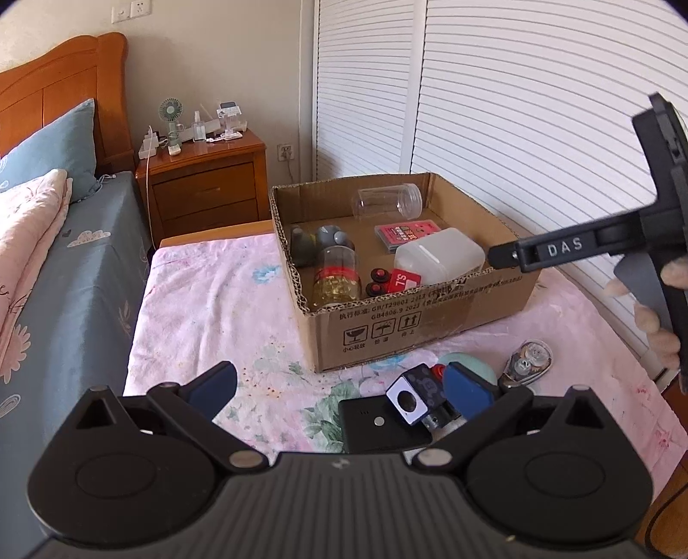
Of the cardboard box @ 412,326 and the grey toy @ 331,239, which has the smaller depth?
cardboard box
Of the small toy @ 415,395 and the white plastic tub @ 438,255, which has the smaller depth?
small toy
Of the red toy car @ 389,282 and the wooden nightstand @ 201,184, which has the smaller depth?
red toy car
